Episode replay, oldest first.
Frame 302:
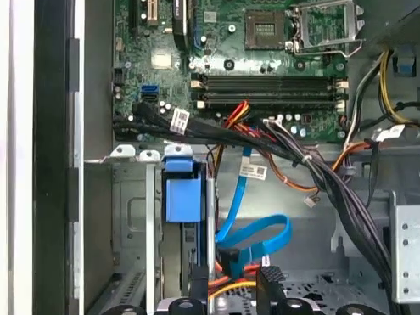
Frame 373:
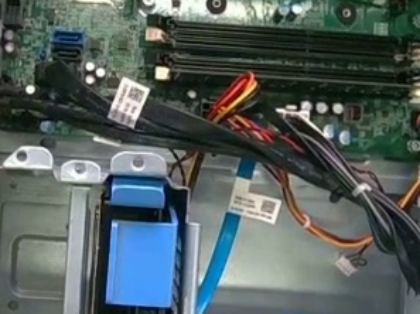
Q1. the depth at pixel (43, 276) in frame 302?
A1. 191 mm.

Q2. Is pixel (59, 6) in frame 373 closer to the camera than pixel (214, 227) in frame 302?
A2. No.

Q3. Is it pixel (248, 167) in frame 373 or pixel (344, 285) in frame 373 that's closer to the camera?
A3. Pixel (248, 167) in frame 373.

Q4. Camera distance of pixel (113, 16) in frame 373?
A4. 313 mm.

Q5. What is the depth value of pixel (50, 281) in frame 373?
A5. 319 mm.

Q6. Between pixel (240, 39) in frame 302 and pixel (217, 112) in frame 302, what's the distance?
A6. 83 mm.

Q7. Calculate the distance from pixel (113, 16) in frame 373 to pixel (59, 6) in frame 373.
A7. 31 mm.

